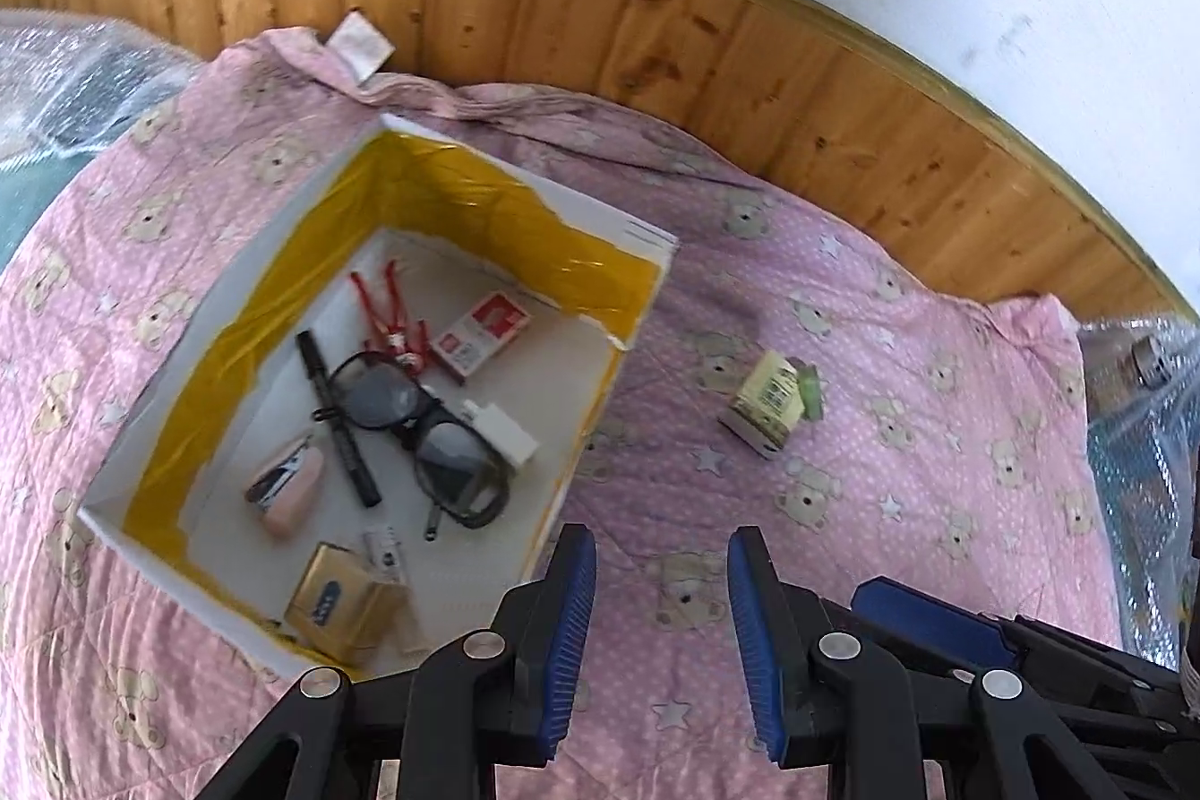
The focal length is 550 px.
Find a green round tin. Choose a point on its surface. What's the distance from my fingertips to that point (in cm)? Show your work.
Where the fingertips would meet: pixel (658, 542), depth ≈ 13.1 cm
Green round tin: pixel (810, 390), depth ≈ 43.8 cm
Ahead = object depth - fingertip depth = 43.8 - 13.1 = 30.7 cm
Right of the fingertips ≈ 12.3 cm
Down from the fingertips ≈ -4.2 cm
Straight-line distance = √(ahead² + right² + down²) = √(30.7² + 12.3² + (-4.2)²) = 33.3 cm
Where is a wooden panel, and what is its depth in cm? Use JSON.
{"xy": [660, 34], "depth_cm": 39.8}
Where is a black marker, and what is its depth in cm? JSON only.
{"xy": [338, 419], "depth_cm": 31.6}
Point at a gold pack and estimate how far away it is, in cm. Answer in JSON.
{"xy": [342, 603], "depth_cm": 23.8}
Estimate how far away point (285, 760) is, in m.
0.051
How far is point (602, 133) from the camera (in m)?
0.464
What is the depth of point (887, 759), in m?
0.053
